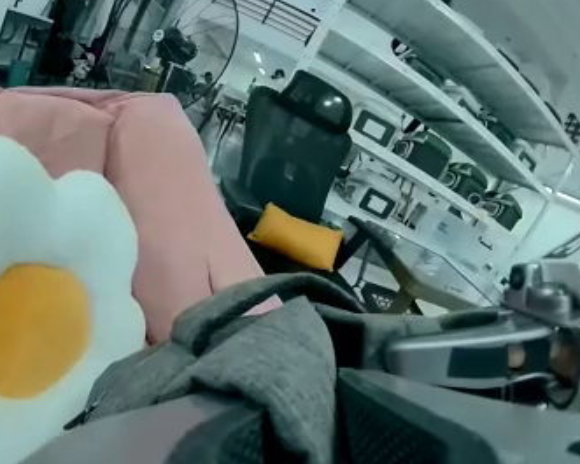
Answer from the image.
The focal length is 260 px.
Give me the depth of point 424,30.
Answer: 1.29 metres
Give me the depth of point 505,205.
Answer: 1.53 metres
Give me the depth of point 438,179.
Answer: 1.54 metres
